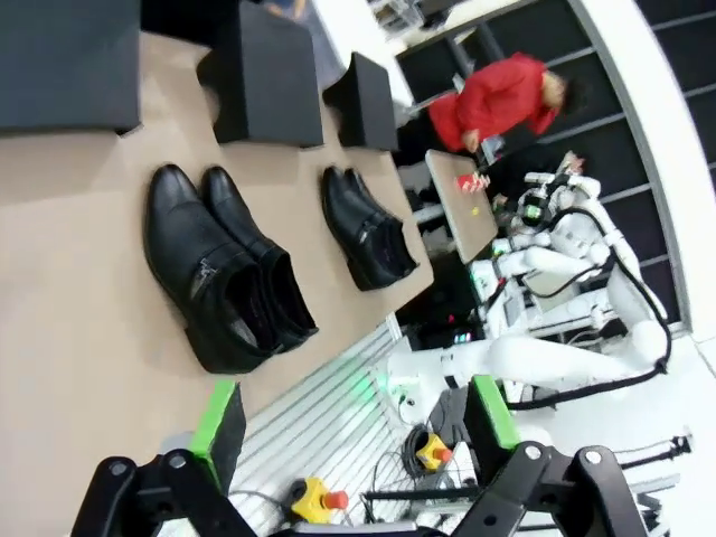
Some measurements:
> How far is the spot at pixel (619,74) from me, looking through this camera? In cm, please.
325.5 cm
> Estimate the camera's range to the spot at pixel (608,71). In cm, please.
345.2 cm
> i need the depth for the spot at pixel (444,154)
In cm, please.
223.6 cm
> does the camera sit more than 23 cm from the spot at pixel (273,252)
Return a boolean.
True
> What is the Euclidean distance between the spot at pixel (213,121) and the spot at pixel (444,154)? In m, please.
1.864 m
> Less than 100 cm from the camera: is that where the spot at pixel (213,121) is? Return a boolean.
True
